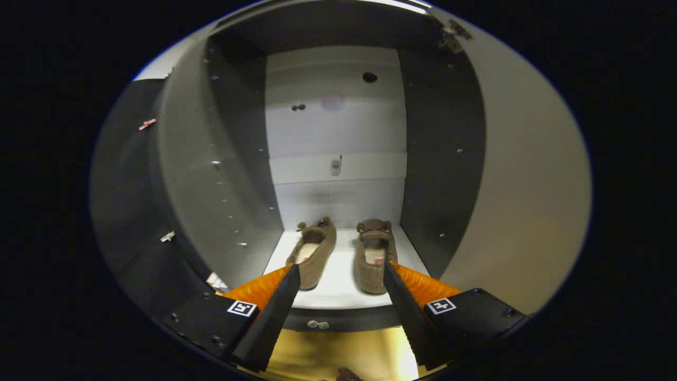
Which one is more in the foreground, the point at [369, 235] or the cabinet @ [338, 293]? The cabinet @ [338, 293]
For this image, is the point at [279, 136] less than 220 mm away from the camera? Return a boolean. False
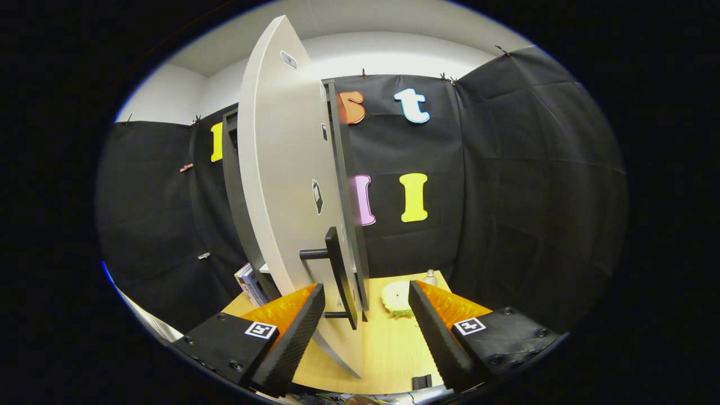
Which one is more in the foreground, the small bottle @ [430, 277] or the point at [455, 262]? The small bottle @ [430, 277]
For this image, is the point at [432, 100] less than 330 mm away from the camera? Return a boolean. False
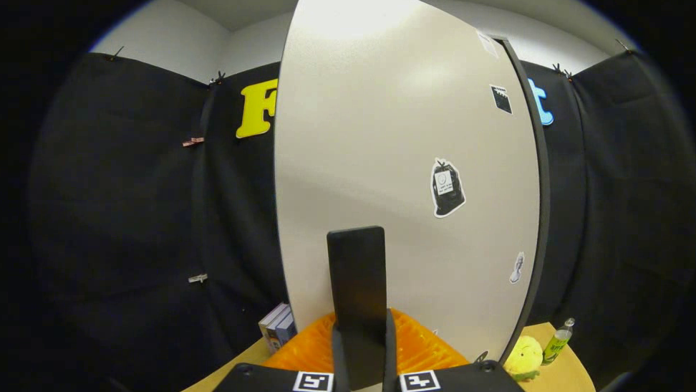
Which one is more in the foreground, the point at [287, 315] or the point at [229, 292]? The point at [287, 315]
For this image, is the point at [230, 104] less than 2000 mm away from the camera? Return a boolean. True
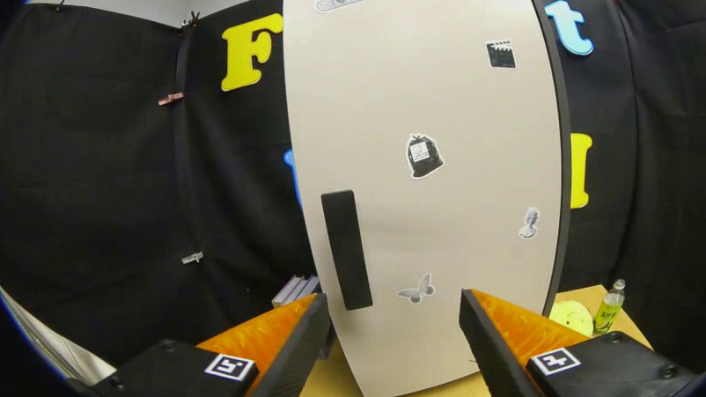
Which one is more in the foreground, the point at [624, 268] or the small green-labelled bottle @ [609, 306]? The small green-labelled bottle @ [609, 306]
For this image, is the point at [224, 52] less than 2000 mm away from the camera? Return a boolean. True
